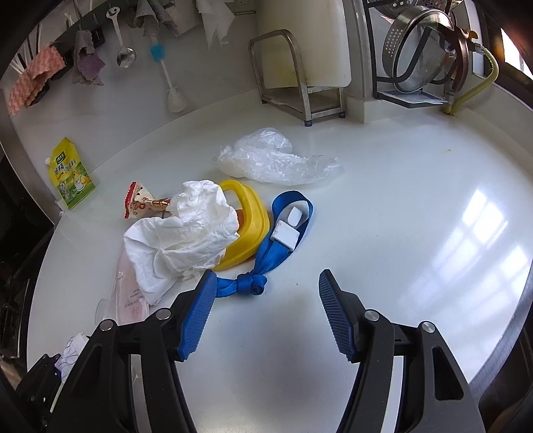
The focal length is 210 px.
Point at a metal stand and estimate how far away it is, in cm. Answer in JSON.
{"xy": [300, 67], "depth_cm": 22.2}
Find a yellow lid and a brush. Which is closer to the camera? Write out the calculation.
Yellow lid: at (247, 230), depth ≈ 14.4 cm
Brush: at (167, 77), depth ≈ 32.2 cm
Comparison: 14.4 < 32.2
Answer: yellow lid
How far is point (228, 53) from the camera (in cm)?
33.3
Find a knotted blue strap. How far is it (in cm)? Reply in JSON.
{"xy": [270, 260], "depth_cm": 14.6}
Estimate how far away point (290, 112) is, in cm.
33.4
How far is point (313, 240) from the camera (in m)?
0.161
